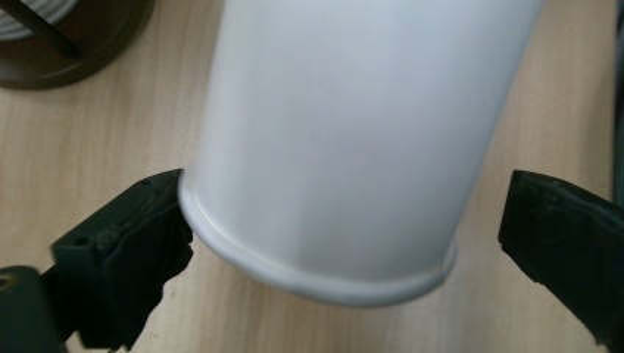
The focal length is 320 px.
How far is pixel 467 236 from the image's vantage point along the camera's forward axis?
0.164m

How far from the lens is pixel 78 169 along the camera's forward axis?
15.0 centimetres

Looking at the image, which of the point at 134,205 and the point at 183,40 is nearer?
the point at 134,205

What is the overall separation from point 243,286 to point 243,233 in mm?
94

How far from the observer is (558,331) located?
0.534ft

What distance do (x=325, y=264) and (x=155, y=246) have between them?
0.122 feet

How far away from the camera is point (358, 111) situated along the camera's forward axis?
0.056 m

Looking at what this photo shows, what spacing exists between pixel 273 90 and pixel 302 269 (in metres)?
0.036

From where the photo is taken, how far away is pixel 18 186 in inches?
5.78

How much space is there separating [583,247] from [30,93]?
0.218 m

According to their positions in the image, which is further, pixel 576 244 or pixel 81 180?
pixel 81 180

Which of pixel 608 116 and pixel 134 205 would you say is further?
pixel 608 116

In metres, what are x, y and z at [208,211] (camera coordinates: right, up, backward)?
(-0.023, -0.008, -0.071)

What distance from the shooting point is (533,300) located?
0.163m

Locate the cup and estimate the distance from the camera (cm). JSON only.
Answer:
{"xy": [346, 140], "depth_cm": 5.8}

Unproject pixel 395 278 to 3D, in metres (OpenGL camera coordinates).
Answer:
(0.018, -0.022, -0.069)

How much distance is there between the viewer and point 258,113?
0.060 metres

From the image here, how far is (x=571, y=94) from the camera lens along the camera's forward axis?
7.02 inches
